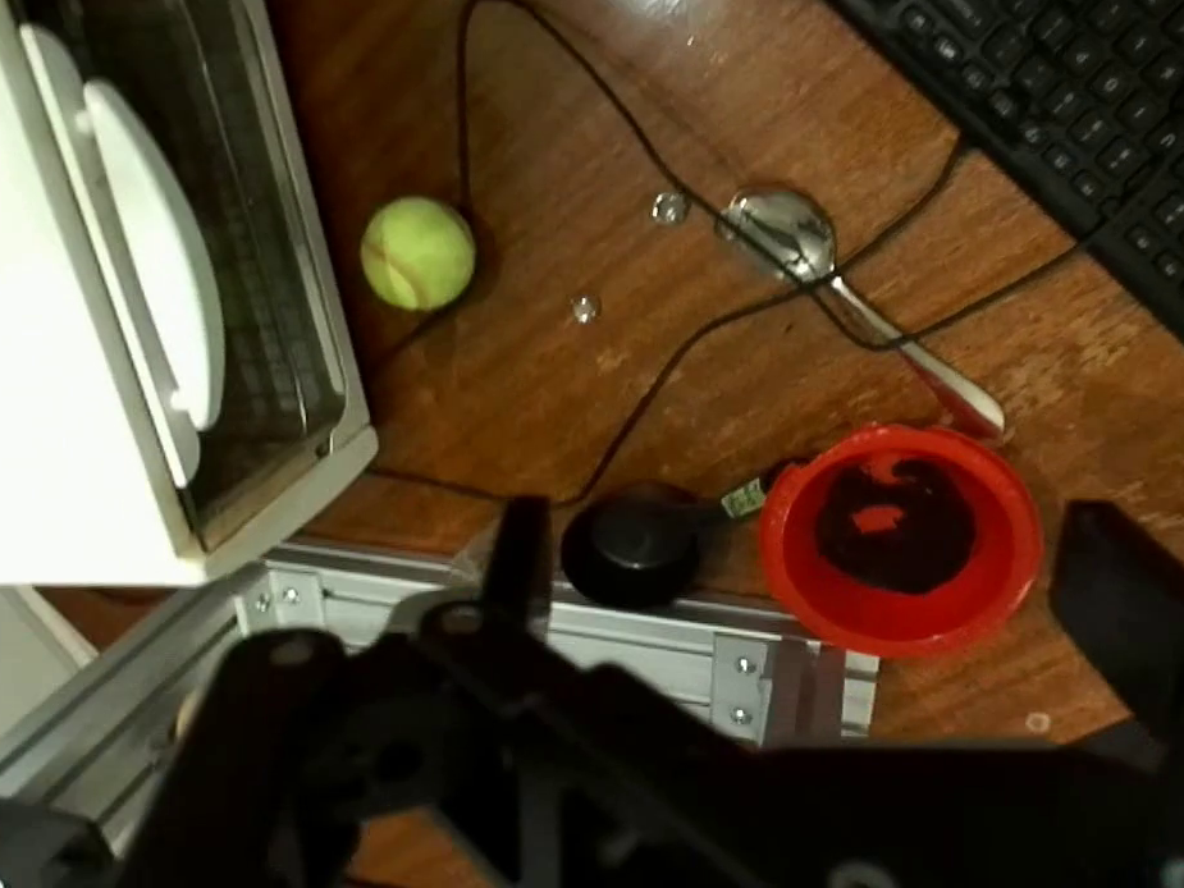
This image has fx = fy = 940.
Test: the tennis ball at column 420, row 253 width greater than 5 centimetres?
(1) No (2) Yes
(2)
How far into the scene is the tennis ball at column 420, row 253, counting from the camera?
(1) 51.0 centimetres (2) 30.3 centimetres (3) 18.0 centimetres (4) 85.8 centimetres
(1)
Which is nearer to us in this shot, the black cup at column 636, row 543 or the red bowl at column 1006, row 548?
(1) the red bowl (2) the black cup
(1)
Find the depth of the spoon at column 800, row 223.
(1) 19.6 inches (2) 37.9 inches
(1)
